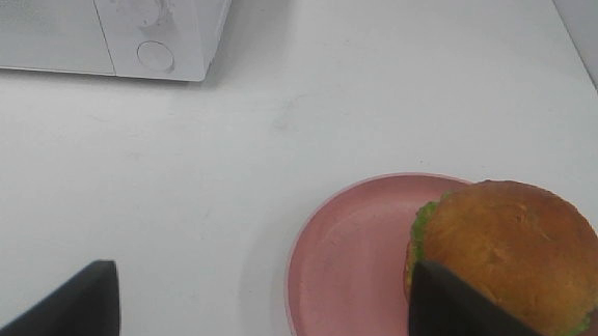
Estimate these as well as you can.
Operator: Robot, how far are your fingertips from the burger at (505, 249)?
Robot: 21.5 cm.
